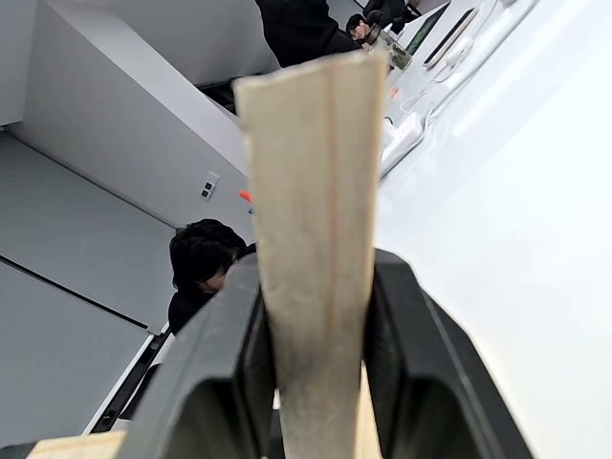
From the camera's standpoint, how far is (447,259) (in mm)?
307

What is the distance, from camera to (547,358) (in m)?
0.175

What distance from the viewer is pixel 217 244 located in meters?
0.993

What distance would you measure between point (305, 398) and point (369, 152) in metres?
0.064

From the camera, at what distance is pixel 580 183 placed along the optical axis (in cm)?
22.1

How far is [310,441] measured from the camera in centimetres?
8.5

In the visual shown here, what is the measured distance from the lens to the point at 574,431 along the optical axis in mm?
140

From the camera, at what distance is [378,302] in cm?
6.3

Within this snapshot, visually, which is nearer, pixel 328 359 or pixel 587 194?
pixel 328 359

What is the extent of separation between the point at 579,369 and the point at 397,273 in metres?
0.164

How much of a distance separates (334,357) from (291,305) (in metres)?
0.018

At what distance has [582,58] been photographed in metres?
0.290

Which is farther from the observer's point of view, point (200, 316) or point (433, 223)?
point (433, 223)

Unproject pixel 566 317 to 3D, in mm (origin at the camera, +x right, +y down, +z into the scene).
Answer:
(159, 46, 179)

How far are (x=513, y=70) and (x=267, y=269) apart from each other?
0.513m

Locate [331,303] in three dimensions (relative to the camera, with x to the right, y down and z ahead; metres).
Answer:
(0.005, 0.013, 0.064)

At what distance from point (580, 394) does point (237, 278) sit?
0.189 meters

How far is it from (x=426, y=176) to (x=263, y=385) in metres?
0.460

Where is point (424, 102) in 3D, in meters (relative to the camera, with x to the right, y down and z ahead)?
(0.256, -0.316, 0.653)

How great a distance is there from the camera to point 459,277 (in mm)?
278

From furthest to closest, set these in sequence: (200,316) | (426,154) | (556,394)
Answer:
(426,154) > (556,394) > (200,316)

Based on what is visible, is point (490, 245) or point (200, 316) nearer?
point (200, 316)

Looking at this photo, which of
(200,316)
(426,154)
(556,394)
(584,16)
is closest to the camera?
(200,316)
